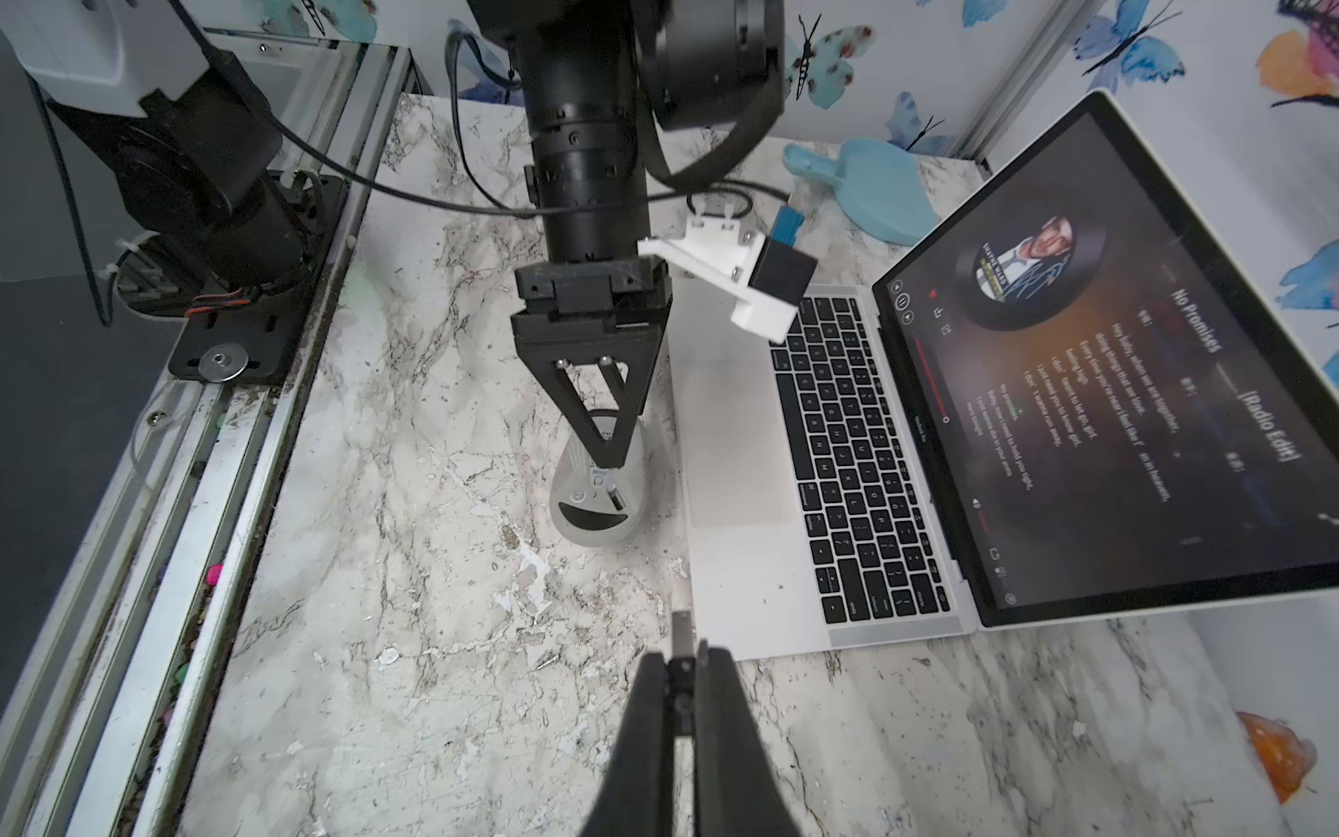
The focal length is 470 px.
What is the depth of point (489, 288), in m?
0.414
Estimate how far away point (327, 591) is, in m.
0.298
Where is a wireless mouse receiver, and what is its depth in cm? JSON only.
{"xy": [682, 630], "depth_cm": 10.6}
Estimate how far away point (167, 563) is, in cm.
29.2
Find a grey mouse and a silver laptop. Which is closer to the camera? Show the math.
Grey mouse: pixel (596, 508), depth ≈ 26.4 cm
Silver laptop: pixel (731, 463), depth ≈ 36.9 cm
Comparison: 26.4 < 36.9
Closer to the camera: grey mouse
